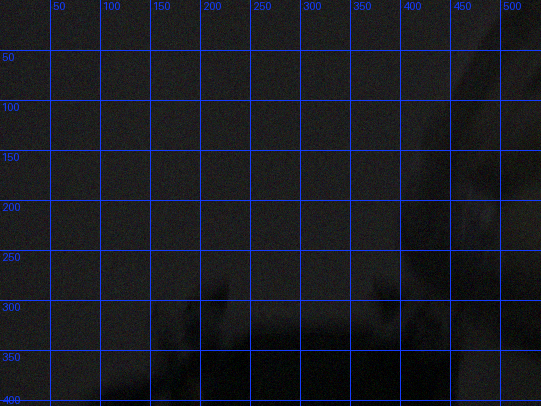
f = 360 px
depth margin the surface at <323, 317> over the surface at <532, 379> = 22.1 centimetres
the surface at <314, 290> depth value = 60.3 centimetres
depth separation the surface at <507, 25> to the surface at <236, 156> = 21.6 centimetres
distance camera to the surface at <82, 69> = 53.6 centimetres
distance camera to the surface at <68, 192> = 57.1 centimetres
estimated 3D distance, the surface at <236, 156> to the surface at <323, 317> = 30.5 centimetres
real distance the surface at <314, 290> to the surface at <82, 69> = 49.0 centimetres
